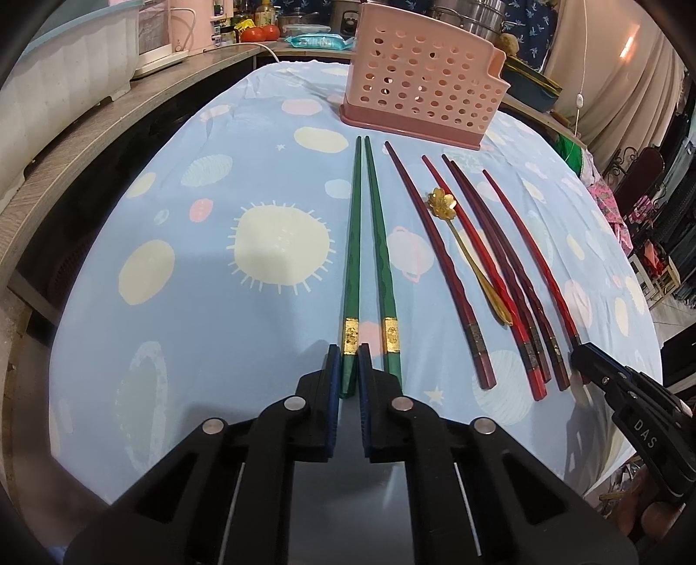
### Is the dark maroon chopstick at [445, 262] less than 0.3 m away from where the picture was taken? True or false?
true

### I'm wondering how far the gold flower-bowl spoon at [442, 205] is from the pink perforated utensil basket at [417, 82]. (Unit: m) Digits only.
0.150

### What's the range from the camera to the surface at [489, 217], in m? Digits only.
0.207

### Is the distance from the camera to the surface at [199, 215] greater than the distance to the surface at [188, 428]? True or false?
true

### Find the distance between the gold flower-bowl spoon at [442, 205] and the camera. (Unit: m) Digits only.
0.192

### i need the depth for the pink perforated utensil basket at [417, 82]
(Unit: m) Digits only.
0.215

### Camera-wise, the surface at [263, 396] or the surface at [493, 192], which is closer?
surface at [263, 396]

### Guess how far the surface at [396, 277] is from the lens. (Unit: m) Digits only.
0.160

